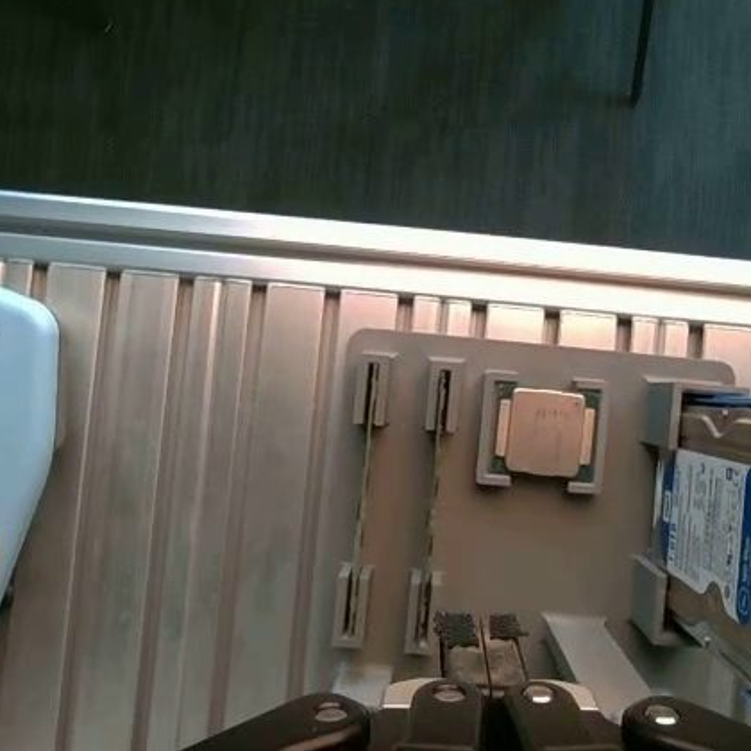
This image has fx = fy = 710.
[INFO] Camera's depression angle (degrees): 86 degrees
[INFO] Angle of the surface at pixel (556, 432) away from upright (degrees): 89 degrees
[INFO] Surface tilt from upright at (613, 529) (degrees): 89 degrees
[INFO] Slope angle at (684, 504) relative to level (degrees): 89 degrees
